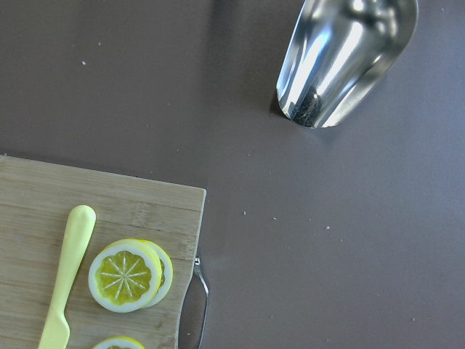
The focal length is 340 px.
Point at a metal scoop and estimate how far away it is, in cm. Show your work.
Position in the image: (346, 41)
Edge pixels: (290, 39), (385, 71)
Apparent size = √((385 − 290)² + (71 − 39)²) = 100 px
Physical size ≈ 9.5 cm
Distance = focal length × physical size ÷ apparent size = 340 × 9.5 ÷ 100 = 32.3 cm
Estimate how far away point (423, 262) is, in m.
0.33
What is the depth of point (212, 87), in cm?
32.0
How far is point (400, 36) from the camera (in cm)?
30.1
